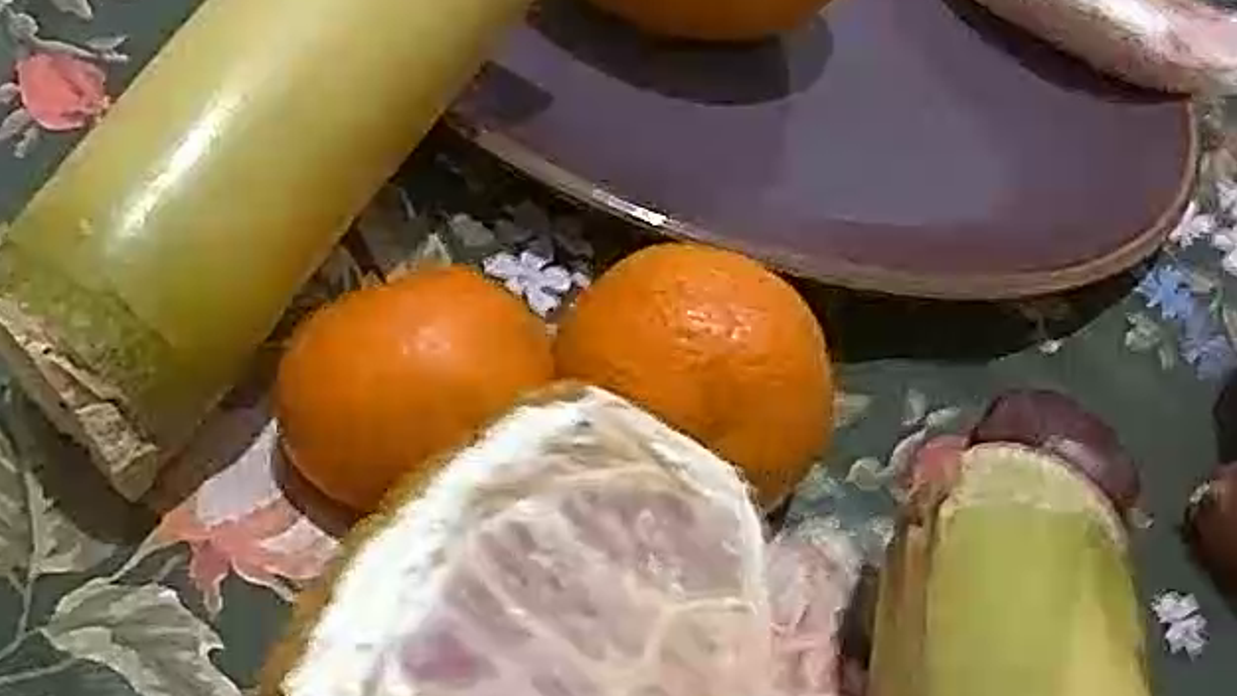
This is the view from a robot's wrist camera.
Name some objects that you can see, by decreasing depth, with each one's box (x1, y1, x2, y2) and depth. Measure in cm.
1. large orange fruit: [555, 245, 836, 506], 14.4 cm
2. large orange fruit: [275, 267, 553, 512], 13.8 cm

